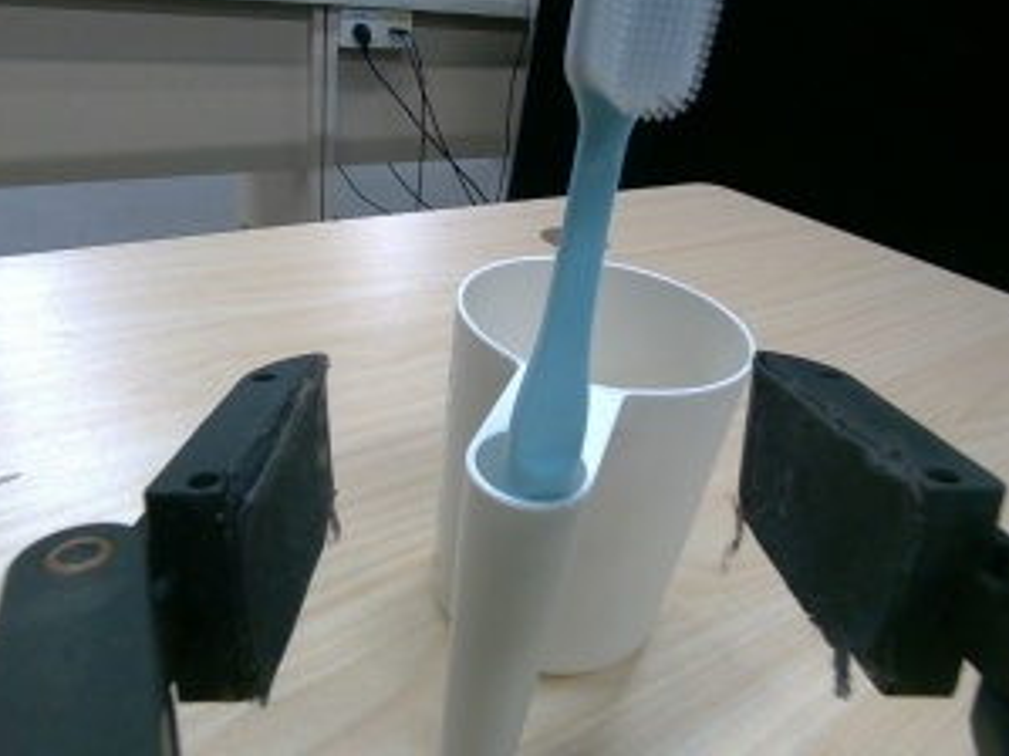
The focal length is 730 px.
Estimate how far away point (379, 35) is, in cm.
160.8
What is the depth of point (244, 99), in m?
1.531
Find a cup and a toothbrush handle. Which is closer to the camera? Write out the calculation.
Cup: pixel (673, 345), depth ~ 21.3 cm
Toothbrush handle: pixel (548, 410), depth ~ 11.2 cm
Comparison: 11.2 < 21.3
Answer: toothbrush handle
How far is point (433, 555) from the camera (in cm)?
22.9
